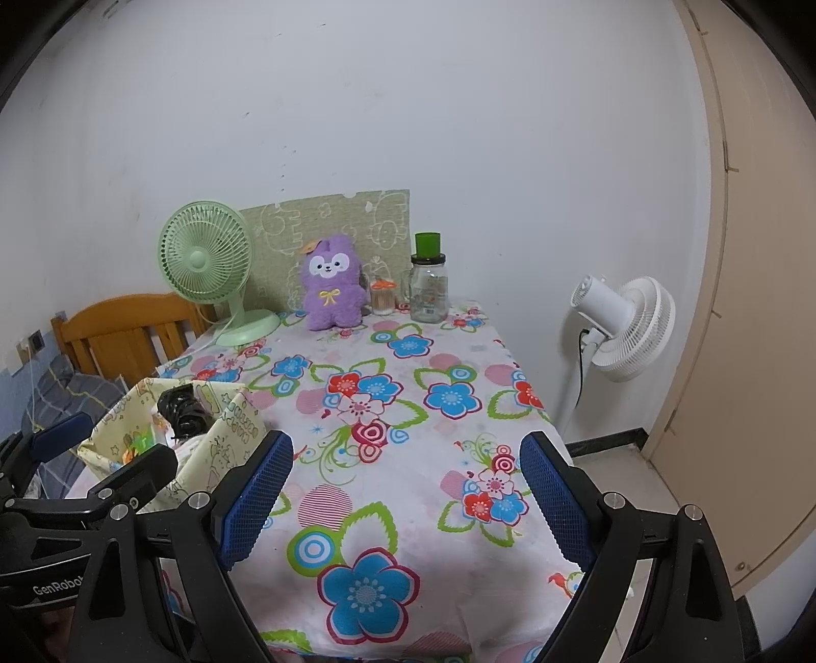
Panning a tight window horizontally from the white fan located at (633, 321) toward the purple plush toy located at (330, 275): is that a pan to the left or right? left
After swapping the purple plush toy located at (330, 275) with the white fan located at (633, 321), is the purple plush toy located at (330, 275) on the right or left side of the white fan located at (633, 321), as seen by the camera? right
